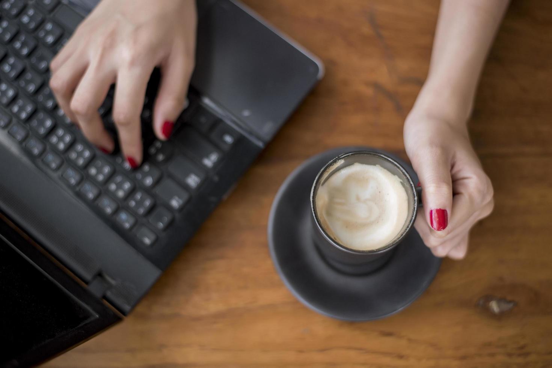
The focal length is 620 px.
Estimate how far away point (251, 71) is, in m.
0.496
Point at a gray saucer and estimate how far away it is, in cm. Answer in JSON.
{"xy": [328, 279], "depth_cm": 47.3}
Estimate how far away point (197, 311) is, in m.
0.482
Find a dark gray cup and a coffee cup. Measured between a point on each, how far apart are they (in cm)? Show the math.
Dark gray cup: pixel (343, 252), depth ~ 41.8 cm
Coffee cup: pixel (346, 209), depth ~ 45.3 cm
Gap across the image ~ 2.8 cm
Depth gap = 45.3 - 41.8 = 3.5 cm
Total distance = sqrt(gap across the image**2 + depth gap**2) = sqrt(2.8**2 + 3.5**2) = 4.5 cm
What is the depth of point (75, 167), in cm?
47.9
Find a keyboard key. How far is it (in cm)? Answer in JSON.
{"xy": [199, 148], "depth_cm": 48.3}
